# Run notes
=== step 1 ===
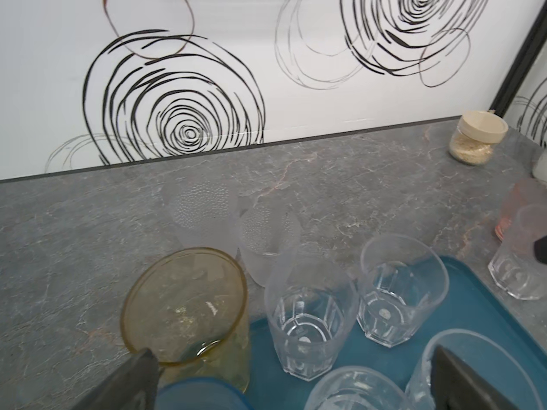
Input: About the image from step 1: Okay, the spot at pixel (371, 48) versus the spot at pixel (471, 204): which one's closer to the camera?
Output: spot at pixel (471, 204)
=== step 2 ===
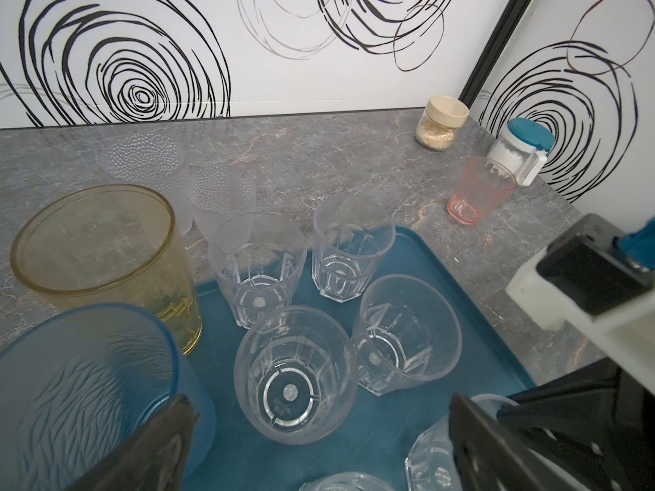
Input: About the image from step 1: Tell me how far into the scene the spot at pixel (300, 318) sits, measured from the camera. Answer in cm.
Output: 34.0
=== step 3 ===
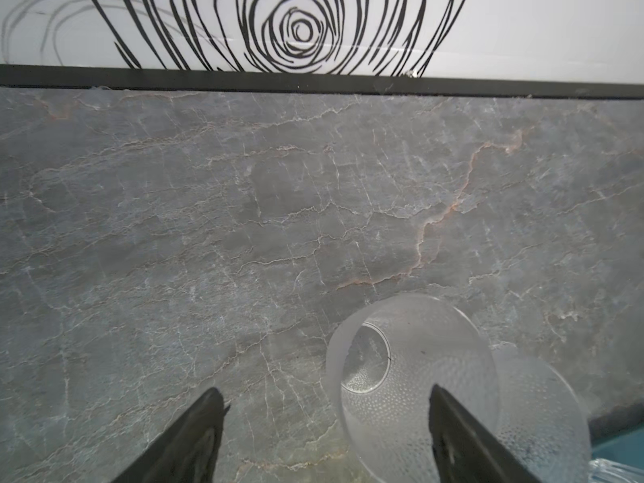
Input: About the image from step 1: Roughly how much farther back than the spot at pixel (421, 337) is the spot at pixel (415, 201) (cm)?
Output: 15.0
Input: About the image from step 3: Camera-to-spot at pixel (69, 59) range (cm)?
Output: 25.0
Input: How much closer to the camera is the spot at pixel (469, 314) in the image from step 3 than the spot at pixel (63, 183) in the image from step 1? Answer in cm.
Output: 27.4
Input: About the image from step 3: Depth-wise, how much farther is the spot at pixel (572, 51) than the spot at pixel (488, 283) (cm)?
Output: 6.9
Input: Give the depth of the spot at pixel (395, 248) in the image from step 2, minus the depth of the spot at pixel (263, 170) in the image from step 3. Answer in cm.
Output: 15.5
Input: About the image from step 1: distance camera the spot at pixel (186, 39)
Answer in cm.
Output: 48.3
